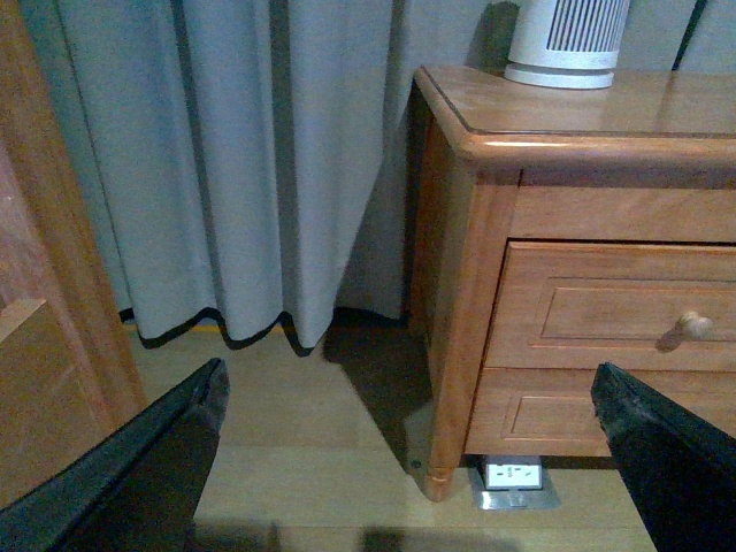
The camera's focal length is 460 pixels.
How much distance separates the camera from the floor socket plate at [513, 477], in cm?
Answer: 63.8 centimeters.
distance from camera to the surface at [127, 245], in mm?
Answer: 733 millimeters.
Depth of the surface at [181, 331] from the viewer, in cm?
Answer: 92.3 centimeters.
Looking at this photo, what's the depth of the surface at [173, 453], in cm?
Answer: 7.8 centimeters.
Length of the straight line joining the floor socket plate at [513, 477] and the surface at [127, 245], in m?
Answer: 0.684 meters.
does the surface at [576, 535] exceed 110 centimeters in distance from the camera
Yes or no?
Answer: No.
